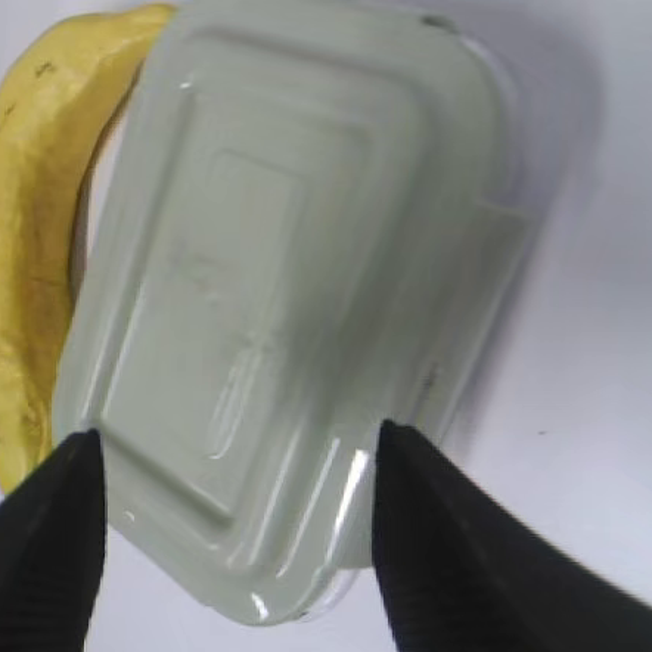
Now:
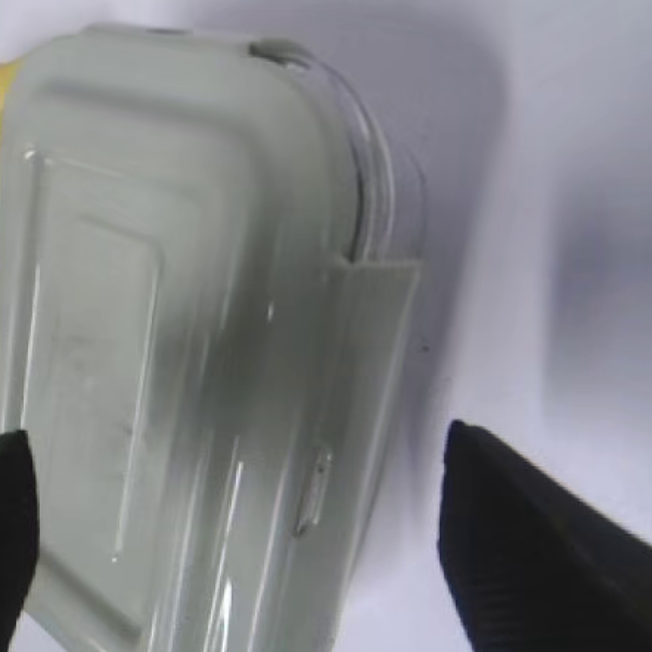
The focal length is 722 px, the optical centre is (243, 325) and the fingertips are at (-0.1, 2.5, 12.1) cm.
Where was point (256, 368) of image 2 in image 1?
[389, 293]
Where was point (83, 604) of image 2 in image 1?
[172, 497]
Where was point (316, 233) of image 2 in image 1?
[471, 181]
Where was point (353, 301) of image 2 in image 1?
[486, 240]
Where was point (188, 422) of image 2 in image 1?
[311, 337]
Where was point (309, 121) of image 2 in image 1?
[480, 85]
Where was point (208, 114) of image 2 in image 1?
[383, 70]
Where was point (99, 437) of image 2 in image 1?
[213, 346]
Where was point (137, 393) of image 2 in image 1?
[261, 309]
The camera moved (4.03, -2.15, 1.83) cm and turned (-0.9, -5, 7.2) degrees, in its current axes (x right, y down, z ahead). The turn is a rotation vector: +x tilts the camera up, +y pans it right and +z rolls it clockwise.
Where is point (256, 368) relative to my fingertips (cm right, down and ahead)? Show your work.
Same point in image 1: (389, 293)
Lens distortion: small
Without the rotation = (389, 293) rotated by (0.9, 5, -7.2) degrees = (450, 258)
Parallax in x = 450 - 256 = 194 px
Pixels from centre = 450 - 243 = 207 px
Depth = (focal length * move right - pixels from centre * move ahead) / parallax = (722 * 4.03 - 207 * 1.83) / 194 = (2909.66 - 378.81) / 194 = 2530.85 / 194 = 13.0 cm
Right of the camera = (x - centre x) * depth / focal length = (256 - 243) * 13.0 / 722 = 0.2 cm
Down from the camera = (y - centre y) * depth / focal length = (368 - 325) * 13.0 / 722 = 0.8 cm
Offset = (right, down, depth) - fingertips = (0.2, 0.8, 13.0) - (-0.1, 2.5, 12.1) = (0.3, -1.7, 0.9) cm
Is that point where the fingertips would close? no
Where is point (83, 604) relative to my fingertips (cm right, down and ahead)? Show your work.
Same point in image 1: (172, 497)
Lens distortion: small
Without the rotation = (172, 497) rotated by (0.9, 5, -7.2) degrees = (256, 488)
Parallax in x = 256 - 83 = 173 px
Pixels from centre = 256 - 243 = 13 px
Depth = (focal length * move right - pixels from centre * move ahead) / parallax = (722 * 4.03 - 13 * 1.83) / 173 = (2909.66 - 23.79) / 173 = 2885.87 / 173 = 16.7 cm
Right of the camera = (x - centre x) * depth / focal length = (83 - 243) * 16.7 / 722 = -3.7 cm
Down from the camera = (y - centre y) * depth / focal length = (604 - 325) * 16.7 / 722 = 6.5 cm
Offset = (right, down, depth) - fingertips = (-3.7, 6.5, 16.7) - (-0.1, 2.5, 12.1) = (-3.6, 4.0, 4.6) cm
Is that point where the fingertips would close? no
